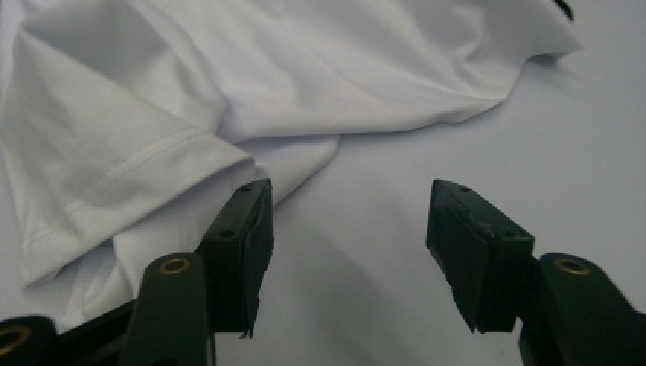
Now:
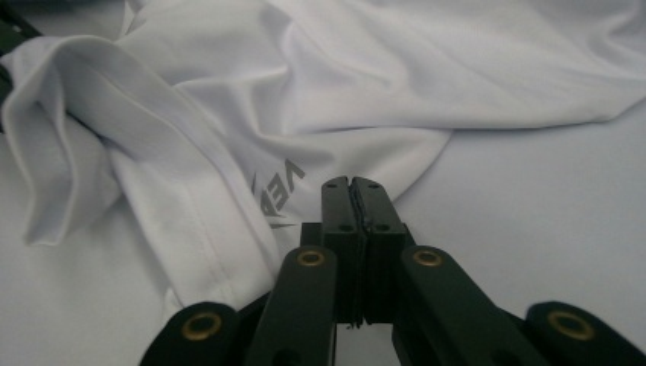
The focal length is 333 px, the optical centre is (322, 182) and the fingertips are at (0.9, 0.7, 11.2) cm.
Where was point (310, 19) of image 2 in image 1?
[208, 37]
